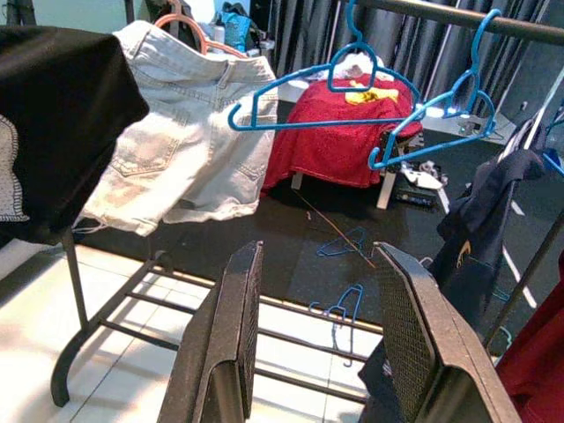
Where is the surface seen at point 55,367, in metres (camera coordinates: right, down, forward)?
(-0.474, 0.338, 0.737)

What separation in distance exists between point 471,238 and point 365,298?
0.72m

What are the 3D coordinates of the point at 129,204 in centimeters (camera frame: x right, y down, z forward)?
(-21.0, -0.3, 48.7)

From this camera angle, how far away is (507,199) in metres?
0.40

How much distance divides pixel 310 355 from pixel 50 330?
2.162ft

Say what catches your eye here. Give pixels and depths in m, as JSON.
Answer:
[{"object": "black top rail", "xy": [441, 18], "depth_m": 0.421}]

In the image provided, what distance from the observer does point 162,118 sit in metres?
0.49

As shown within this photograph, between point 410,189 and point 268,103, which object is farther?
point 410,189

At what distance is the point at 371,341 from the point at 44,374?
2.614ft

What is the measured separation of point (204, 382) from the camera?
0.214 ft

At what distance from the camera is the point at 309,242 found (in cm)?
132.3

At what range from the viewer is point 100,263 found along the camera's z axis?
3.662ft

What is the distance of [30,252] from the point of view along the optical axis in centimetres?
91.5

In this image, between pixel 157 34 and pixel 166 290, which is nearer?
pixel 157 34

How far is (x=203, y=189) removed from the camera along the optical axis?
0.57 meters

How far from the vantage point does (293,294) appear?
1081 millimetres

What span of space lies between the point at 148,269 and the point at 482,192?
0.85 metres

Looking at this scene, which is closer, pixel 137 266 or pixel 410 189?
pixel 137 266
